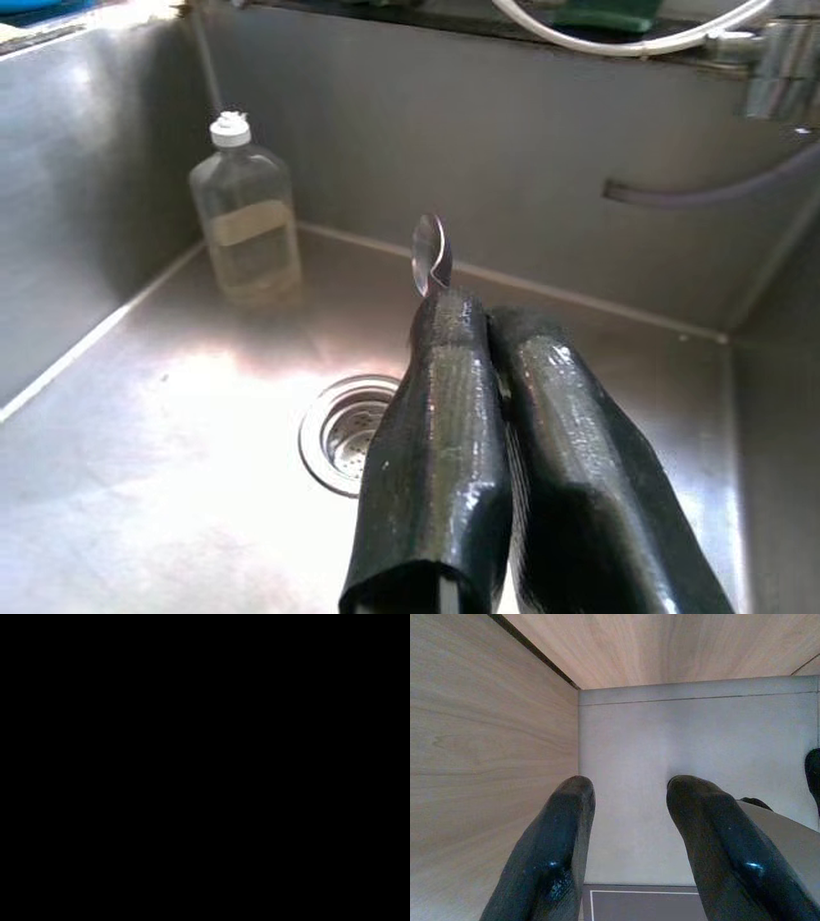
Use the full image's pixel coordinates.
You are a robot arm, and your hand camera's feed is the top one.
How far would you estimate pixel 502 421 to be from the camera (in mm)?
69

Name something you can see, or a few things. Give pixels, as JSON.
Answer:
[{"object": "spoon", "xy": [429, 256]}]

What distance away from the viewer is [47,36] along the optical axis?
0.345m

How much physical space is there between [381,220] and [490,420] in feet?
1.555

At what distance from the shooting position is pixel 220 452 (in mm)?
380

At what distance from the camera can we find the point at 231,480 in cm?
36.4

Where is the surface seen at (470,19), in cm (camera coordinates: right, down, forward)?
(4.3, -20.6, 37.0)

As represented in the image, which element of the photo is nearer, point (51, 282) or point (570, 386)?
point (570, 386)

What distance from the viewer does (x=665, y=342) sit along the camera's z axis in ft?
1.475

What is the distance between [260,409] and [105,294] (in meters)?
0.176

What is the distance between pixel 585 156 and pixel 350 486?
1.005 ft

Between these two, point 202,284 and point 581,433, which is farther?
point 202,284

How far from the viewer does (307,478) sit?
14.47 inches

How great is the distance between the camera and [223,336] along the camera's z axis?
0.459 metres

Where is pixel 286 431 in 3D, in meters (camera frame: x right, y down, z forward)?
(-0.096, 0.100, 0.394)

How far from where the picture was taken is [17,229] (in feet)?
1.173

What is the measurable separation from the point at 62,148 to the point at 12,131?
0.112 ft

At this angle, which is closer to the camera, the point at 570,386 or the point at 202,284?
the point at 570,386
